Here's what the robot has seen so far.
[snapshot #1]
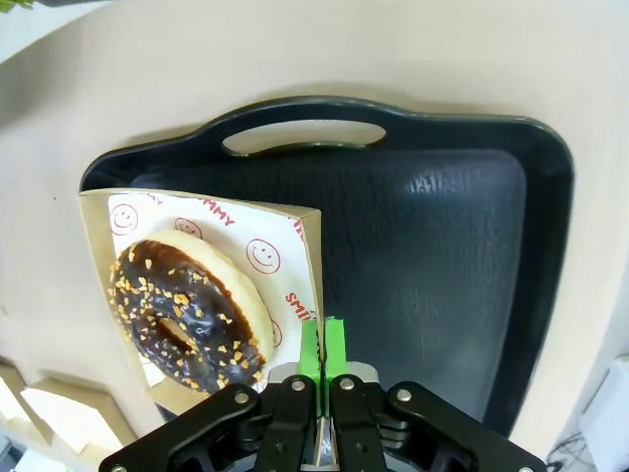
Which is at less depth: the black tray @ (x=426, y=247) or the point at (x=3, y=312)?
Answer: black tray @ (x=426, y=247)
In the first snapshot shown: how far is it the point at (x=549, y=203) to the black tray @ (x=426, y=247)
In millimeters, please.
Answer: 78
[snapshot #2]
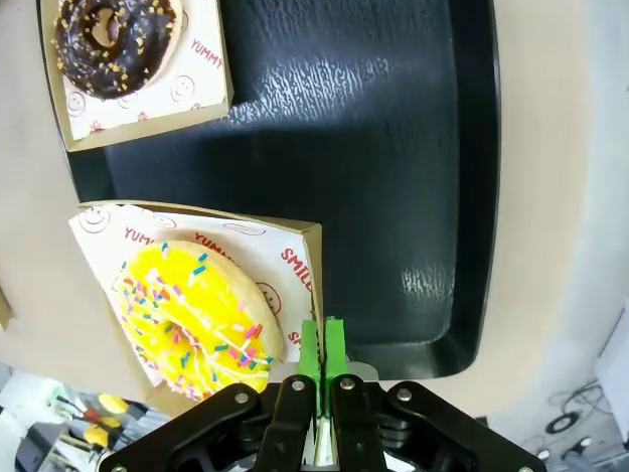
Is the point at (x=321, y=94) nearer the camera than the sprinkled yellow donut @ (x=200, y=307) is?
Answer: no
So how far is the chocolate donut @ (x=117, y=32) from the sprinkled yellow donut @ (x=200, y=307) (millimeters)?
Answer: 169
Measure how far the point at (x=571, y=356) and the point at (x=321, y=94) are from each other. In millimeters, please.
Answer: 1764
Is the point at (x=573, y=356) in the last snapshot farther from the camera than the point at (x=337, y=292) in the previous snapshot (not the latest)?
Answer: yes
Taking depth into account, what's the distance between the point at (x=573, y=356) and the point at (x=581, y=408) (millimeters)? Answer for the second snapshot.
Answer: 576
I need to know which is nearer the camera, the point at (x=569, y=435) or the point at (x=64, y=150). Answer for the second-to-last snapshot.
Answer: point at (x=64, y=150)
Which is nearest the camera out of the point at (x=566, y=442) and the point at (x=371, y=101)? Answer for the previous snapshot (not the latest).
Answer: point at (x=371, y=101)
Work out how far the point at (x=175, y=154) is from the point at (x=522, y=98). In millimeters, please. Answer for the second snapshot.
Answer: 232
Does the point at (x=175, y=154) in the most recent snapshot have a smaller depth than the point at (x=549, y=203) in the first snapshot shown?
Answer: no
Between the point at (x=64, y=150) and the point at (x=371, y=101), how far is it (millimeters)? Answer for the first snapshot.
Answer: 215
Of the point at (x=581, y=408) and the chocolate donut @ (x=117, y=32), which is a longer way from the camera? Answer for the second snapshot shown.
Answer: point at (x=581, y=408)
